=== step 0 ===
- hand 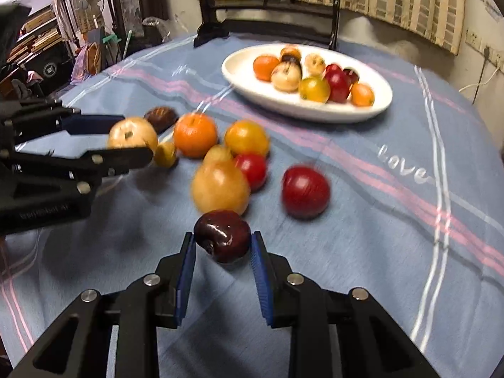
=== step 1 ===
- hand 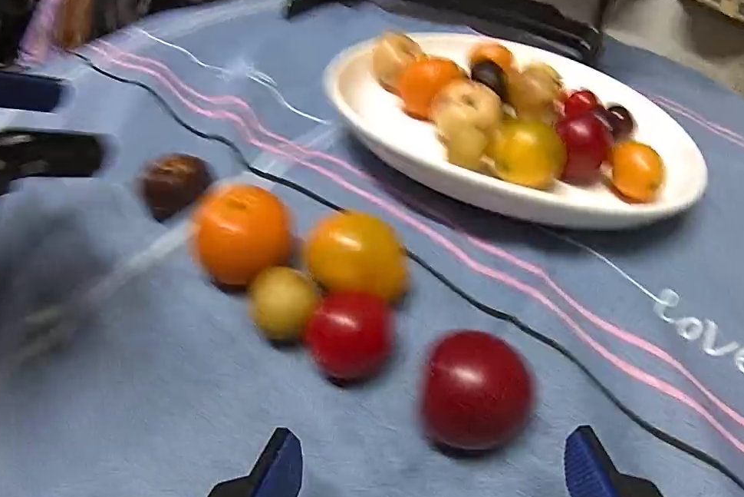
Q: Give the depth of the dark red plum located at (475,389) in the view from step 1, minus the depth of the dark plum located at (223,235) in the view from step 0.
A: 28 mm
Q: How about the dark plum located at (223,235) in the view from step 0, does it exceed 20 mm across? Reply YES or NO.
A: YES
